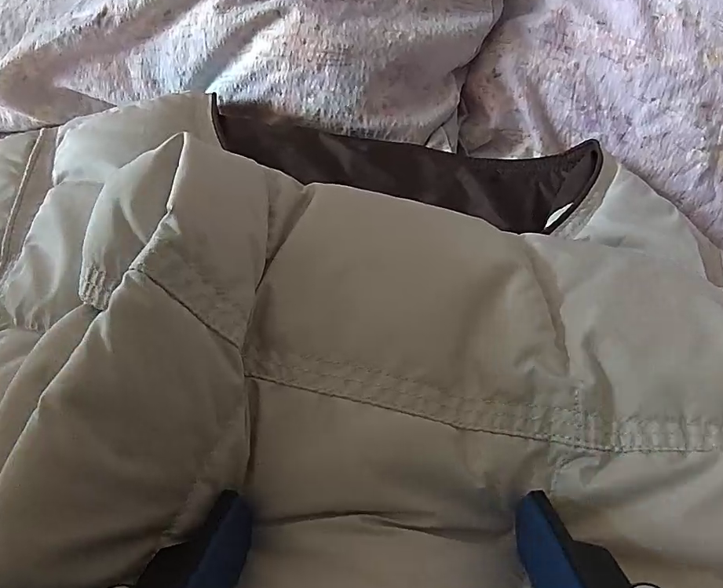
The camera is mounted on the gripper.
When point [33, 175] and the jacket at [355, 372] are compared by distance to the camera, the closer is the jacket at [355, 372].
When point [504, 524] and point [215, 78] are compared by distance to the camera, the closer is point [504, 524].
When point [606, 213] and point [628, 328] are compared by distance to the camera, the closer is point [628, 328].
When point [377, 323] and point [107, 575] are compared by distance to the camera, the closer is point [107, 575].
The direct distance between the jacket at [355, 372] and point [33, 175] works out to 7.1 inches.
